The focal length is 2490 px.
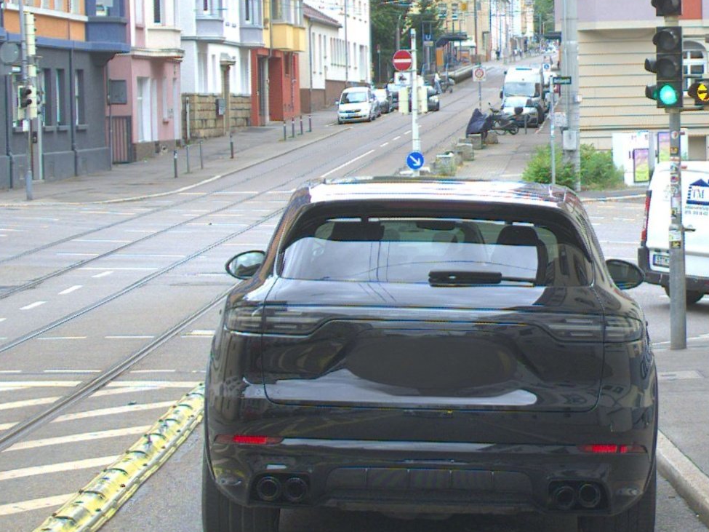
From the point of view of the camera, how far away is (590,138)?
64.0 meters

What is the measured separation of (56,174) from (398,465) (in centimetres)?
6732

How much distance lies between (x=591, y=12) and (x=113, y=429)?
48672 millimetres

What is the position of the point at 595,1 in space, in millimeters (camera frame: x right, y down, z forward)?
(6243, -6786, 64233)

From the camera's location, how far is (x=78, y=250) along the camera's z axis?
4365 cm

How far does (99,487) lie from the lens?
1354 cm

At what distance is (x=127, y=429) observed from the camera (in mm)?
16854

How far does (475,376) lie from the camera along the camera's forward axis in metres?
10.0

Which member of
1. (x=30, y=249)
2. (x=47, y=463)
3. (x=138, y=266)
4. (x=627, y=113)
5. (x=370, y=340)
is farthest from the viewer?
(x=627, y=113)

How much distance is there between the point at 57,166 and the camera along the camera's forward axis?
251 ft

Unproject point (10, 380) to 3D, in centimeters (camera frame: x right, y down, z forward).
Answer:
(-281, 93, 2053)

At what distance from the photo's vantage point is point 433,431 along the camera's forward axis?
32.3 ft

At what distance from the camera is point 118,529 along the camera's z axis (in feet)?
38.3

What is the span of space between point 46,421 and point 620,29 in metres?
61.8

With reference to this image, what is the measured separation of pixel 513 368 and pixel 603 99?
227 ft

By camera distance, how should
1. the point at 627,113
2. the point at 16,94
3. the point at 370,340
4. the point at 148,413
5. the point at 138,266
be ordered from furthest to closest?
the point at 627,113
the point at 16,94
the point at 138,266
the point at 148,413
the point at 370,340

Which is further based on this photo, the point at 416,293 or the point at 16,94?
the point at 16,94

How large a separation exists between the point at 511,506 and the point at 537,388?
0.48m

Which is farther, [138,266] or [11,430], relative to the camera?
[138,266]

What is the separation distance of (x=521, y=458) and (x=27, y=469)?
5.25 meters

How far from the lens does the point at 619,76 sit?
7835cm

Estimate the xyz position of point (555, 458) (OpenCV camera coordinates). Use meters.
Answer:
(0.80, 0.76, 9.87)

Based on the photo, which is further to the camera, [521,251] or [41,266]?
[41,266]
